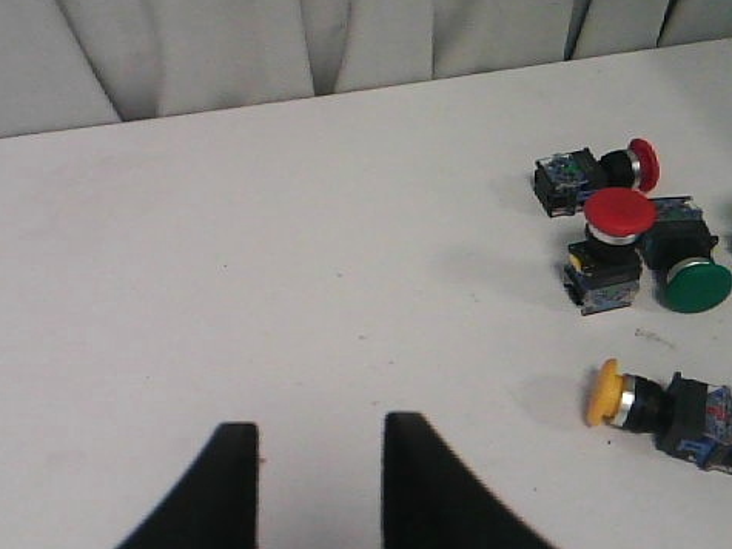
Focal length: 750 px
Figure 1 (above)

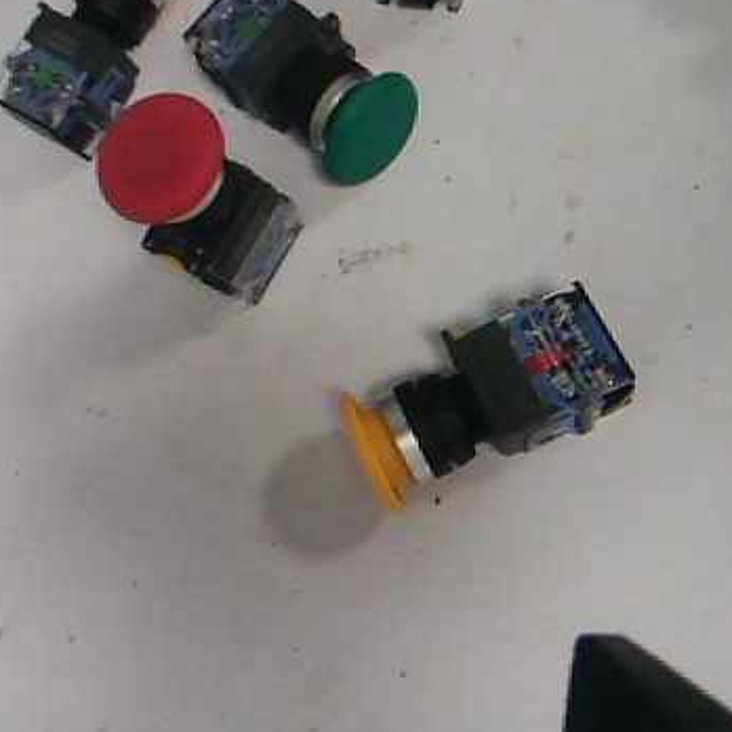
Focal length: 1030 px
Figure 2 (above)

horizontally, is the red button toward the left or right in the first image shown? right
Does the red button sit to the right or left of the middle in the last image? left
